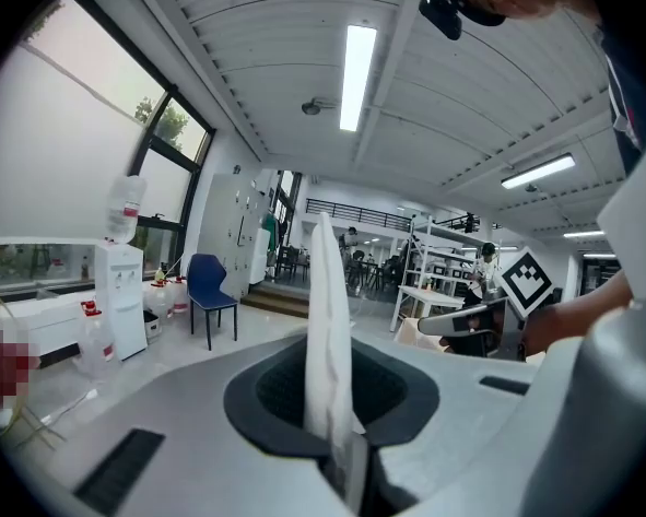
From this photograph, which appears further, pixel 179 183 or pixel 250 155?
pixel 250 155

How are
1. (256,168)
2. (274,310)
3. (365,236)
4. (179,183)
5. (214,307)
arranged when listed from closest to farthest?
(214,307) < (179,183) < (274,310) < (256,168) < (365,236)

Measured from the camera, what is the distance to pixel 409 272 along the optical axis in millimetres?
2986

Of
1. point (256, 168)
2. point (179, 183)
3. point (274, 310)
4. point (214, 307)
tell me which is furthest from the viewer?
point (256, 168)

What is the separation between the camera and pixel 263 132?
2274 millimetres

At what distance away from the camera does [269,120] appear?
6.484 feet

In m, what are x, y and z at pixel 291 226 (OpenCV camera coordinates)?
(-0.776, -0.774, 3.969)

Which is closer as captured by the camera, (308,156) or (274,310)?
(274,310)

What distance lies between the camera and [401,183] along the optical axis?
9.776ft

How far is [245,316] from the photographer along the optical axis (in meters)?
2.109

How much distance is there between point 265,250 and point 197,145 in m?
2.032

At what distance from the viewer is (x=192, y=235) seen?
1.835 m

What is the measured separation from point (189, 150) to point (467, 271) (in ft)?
16.088

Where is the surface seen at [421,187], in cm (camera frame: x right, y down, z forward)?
(204.0, -148.2, 297.4)

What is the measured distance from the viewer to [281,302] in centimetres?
271.0

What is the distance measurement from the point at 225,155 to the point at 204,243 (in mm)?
1271

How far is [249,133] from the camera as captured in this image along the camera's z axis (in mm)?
2149

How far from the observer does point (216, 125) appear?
1691 mm

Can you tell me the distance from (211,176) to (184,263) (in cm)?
120.8

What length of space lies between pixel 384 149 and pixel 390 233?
1974mm

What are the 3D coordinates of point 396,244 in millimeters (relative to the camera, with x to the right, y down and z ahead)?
(1738, -337, 3723)

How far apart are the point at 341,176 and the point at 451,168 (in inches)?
80.16

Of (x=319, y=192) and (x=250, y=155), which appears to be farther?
(x=319, y=192)
